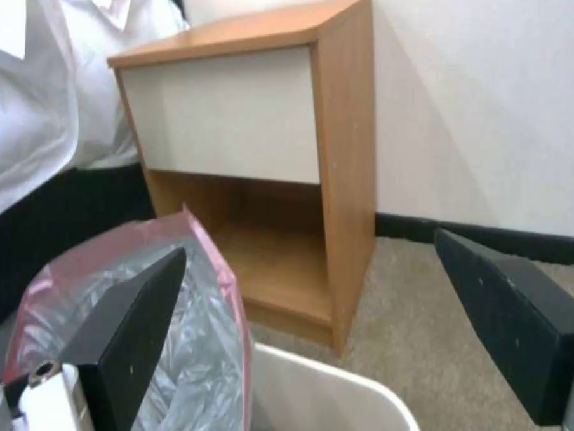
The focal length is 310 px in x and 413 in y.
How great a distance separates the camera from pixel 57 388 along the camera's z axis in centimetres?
6.6

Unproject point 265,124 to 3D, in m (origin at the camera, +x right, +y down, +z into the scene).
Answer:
(-0.032, -0.101, 0.459)

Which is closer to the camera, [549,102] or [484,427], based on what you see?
[484,427]

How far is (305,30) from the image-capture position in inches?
14.84

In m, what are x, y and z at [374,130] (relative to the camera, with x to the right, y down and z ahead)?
(0.202, -0.148, 0.717)

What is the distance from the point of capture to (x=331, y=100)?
44.4cm

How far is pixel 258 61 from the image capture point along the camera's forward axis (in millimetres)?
420

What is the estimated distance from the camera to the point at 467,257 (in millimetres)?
103

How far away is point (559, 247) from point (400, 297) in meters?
0.34

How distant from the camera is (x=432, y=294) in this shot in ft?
2.19

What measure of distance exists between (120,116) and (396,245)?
66.5 cm

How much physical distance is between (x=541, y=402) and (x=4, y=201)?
0.60 metres

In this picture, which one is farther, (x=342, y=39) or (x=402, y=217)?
(x=402, y=217)

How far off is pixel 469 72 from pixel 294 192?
462mm

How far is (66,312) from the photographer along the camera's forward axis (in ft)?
0.89

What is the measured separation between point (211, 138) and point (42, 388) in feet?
1.54

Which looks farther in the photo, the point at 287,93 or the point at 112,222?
the point at 112,222

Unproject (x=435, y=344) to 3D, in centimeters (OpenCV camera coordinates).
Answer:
(28.6, 18.6, 59.0)

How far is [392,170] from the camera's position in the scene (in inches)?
29.39

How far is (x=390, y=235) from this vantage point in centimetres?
80.7

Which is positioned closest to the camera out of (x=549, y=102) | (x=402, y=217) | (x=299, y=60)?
(x=299, y=60)

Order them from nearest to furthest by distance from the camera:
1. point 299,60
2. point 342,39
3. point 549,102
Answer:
point 299,60
point 342,39
point 549,102

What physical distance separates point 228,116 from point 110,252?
25.3cm
